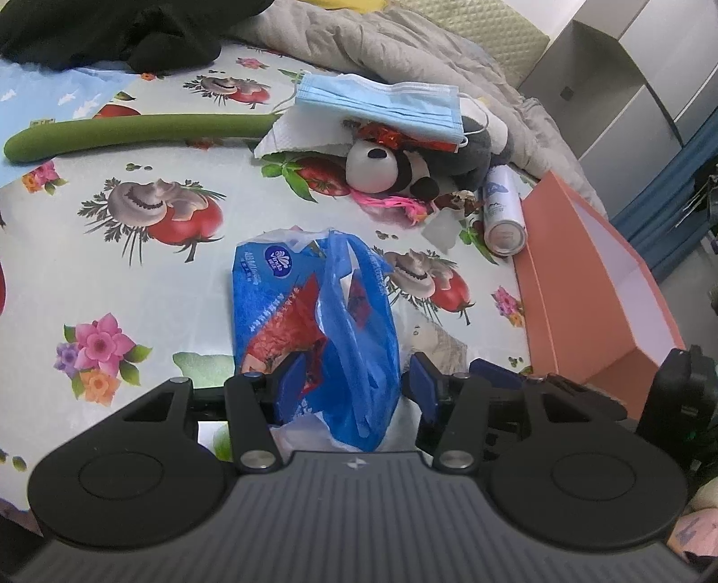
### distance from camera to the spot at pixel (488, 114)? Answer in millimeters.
roughly 483 mm

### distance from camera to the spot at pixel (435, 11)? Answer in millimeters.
roughly 1377 mm

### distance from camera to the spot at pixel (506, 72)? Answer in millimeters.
roughly 1627 mm

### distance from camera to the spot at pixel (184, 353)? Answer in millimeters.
roughly 180 mm

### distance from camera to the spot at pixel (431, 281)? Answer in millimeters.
roughly 329 mm

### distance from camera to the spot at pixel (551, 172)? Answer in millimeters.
roughly 436 mm

